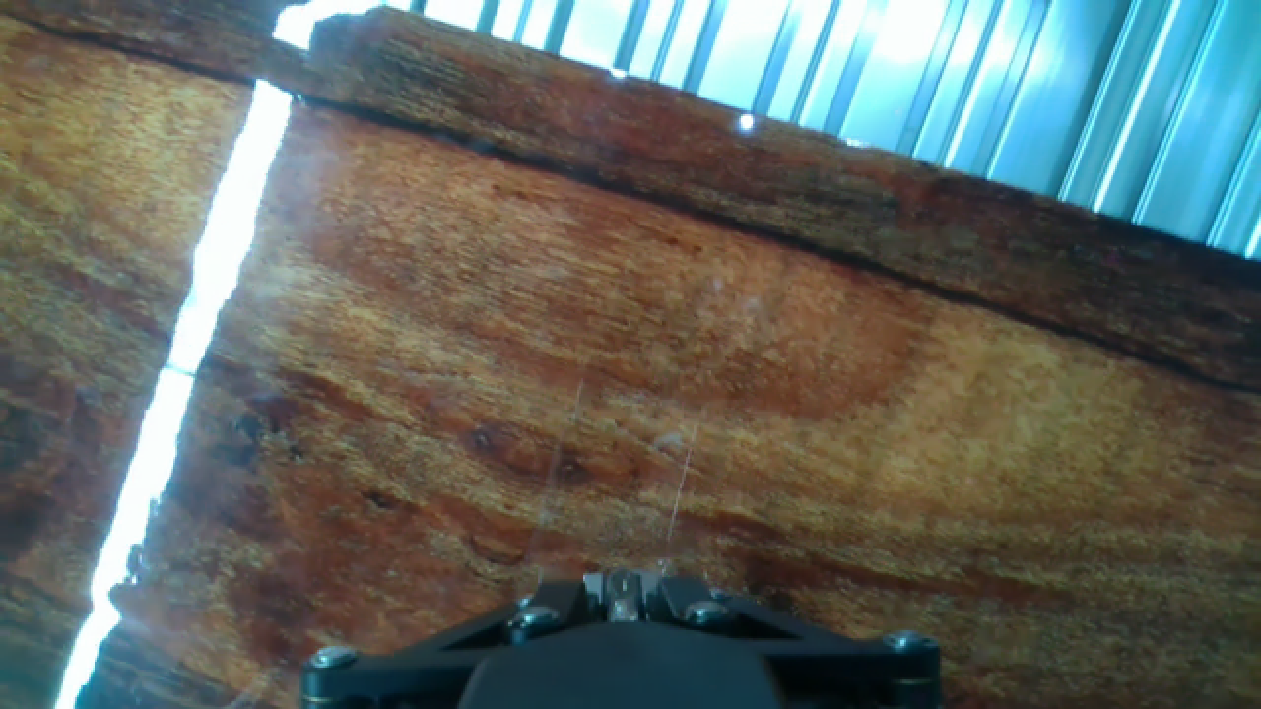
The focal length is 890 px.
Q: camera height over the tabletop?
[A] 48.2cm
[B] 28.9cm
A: A
